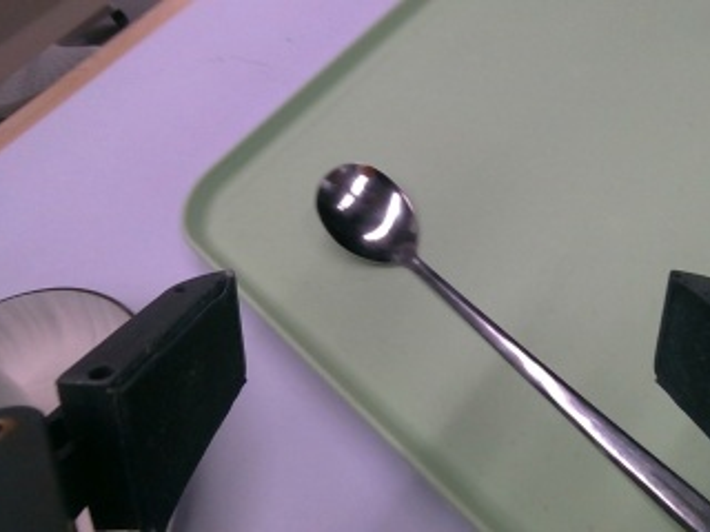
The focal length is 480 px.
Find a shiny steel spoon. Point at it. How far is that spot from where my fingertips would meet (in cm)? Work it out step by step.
Where the fingertips would meet: at (441, 298), depth ~ 11.4 cm
Shiny steel spoon: at (364, 207), depth ~ 20.6 cm
Forward = object depth - fingertip depth = 20.6 - 11.4 = 9.2 cm
Right of the fingertips ~ -2.5 cm
Down from the fingertips ~ -3.3 cm
Total distance = sqrt(forward**2 + right**2 + down**2) = sqrt(9.2**2 + (-2.5)**2 + (-3.3)**2) = 10.1 cm
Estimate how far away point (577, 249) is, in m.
0.18
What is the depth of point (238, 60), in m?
0.31
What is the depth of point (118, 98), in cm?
33.3
